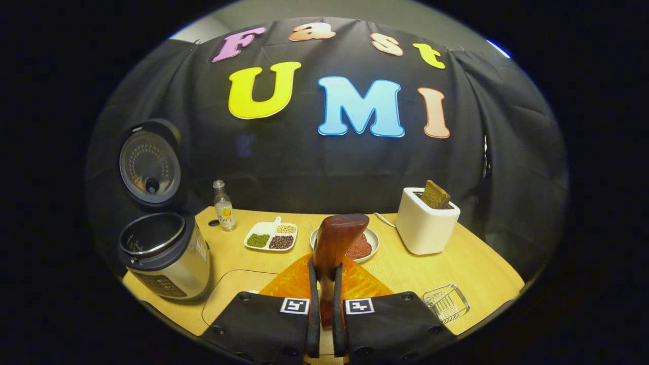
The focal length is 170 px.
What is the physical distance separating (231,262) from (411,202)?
0.568m

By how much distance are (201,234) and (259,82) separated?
71.8cm

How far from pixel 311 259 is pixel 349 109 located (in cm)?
68.2

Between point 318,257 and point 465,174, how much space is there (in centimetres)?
103.4

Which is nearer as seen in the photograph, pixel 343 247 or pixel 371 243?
pixel 343 247

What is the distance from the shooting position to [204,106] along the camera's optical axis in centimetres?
54.4

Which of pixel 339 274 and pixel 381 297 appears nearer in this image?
pixel 381 297

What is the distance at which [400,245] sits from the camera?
44.5 centimetres

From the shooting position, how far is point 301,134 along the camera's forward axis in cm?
64.8

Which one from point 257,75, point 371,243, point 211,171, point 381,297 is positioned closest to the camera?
point 381,297

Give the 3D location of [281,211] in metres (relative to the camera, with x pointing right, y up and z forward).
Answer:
(-0.210, -0.136, 0.744)

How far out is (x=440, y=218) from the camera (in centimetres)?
32.9

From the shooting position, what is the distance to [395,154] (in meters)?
0.682

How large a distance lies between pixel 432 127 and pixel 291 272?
886mm

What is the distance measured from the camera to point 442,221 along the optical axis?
1.081 feet

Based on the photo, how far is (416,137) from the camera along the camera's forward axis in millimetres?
660

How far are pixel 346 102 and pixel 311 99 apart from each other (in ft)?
0.505

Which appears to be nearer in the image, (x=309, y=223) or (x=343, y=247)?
(x=343, y=247)

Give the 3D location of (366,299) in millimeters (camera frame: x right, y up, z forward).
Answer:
(22, -70, 65)

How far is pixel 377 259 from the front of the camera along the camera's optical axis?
15.47 inches

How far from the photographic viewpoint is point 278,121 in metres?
0.623

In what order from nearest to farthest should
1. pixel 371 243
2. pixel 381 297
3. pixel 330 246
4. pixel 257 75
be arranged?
pixel 381 297 < pixel 330 246 < pixel 371 243 < pixel 257 75

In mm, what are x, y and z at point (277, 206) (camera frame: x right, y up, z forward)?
(-227, -105, 734)
